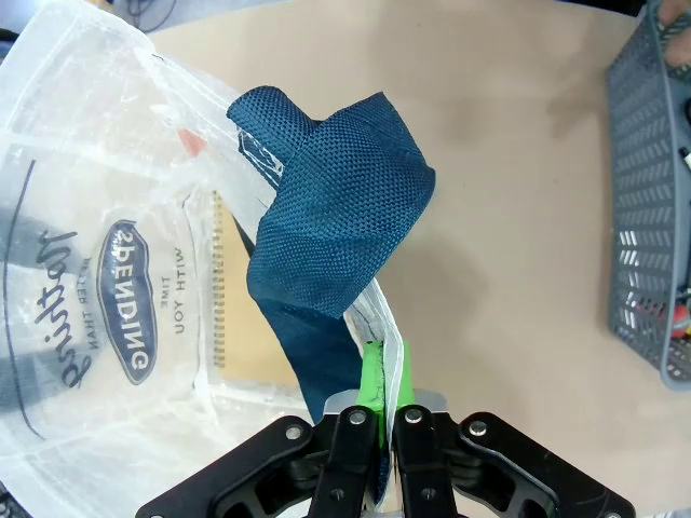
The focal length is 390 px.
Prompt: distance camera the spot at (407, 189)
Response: 11.1 cm.

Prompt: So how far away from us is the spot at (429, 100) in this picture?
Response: 34.3 cm.

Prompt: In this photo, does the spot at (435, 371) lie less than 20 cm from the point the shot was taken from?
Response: No.

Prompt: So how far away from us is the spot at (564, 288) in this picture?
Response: 32.4 cm.

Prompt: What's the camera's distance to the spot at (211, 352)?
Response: 37.3 cm.

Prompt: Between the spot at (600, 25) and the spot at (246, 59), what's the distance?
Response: 39.2 cm.

